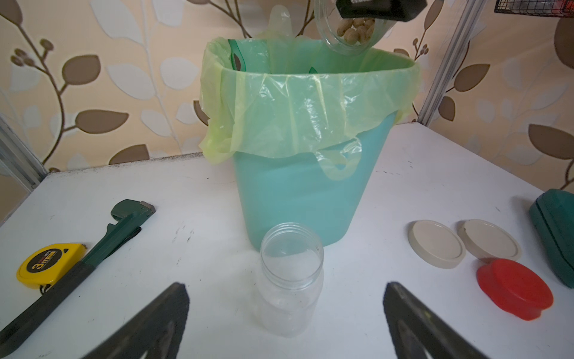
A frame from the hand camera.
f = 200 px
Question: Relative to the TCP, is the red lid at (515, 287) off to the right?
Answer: yes

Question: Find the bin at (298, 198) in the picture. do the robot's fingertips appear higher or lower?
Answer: lower

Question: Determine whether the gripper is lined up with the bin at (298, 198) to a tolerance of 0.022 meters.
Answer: no

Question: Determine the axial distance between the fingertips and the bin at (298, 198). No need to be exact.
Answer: 0.14 meters

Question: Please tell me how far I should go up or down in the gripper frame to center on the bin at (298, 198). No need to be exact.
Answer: 0.04 meters down

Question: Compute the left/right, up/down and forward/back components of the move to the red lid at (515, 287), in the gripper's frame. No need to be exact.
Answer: 0.31 meters right / 0.16 meters down / 0.12 meters forward

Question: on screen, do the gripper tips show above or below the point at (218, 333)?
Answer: above

